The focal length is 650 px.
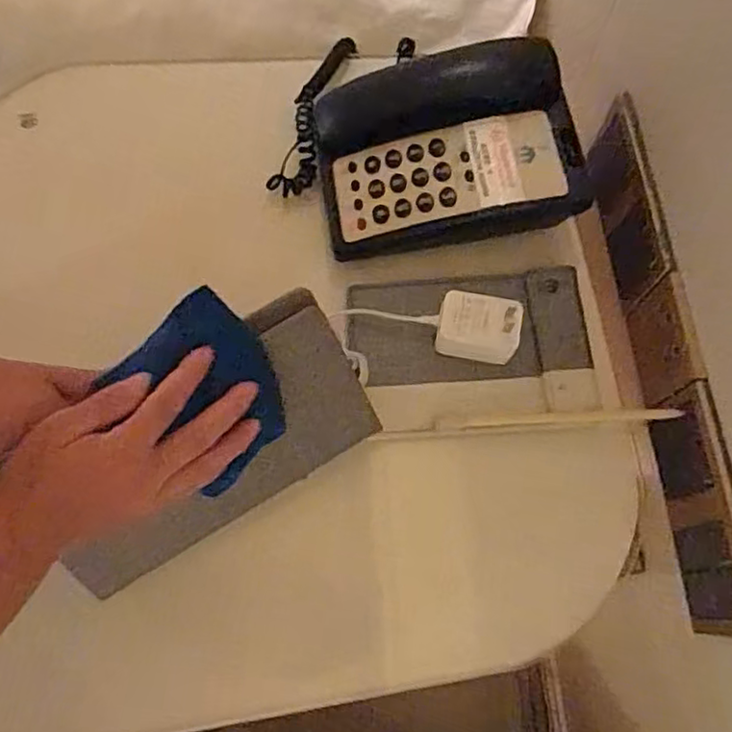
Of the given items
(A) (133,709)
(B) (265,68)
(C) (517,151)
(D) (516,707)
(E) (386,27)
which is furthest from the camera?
(D) (516,707)

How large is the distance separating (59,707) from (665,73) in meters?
0.906

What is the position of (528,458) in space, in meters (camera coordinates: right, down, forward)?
(0.121, 0.070, 0.495)

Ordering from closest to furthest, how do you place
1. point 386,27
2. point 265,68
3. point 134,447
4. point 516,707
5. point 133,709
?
point 134,447 → point 133,709 → point 265,68 → point 386,27 → point 516,707

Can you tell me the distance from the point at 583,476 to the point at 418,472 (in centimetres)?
11.9

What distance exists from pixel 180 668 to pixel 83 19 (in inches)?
26.53

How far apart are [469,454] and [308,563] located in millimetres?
148

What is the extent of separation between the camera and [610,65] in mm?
842

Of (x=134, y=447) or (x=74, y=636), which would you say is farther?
(x=74, y=636)

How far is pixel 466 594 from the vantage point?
1.560 feet

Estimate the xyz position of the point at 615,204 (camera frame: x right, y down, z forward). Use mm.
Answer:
(211, -137, 572)

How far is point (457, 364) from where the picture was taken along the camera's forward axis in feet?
1.683

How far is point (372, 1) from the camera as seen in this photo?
0.715 metres

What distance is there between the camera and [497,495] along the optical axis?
0.495 meters

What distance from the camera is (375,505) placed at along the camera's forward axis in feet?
1.653

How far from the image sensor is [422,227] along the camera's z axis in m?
0.527

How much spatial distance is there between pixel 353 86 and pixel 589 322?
0.915 feet

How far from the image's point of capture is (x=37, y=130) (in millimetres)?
597

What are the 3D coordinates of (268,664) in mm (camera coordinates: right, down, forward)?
(-69, 212, 458)

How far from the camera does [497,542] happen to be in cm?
48.5

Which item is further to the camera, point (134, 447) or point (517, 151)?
point (517, 151)

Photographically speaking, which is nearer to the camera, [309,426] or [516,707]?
[309,426]

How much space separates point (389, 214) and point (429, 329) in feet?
0.324
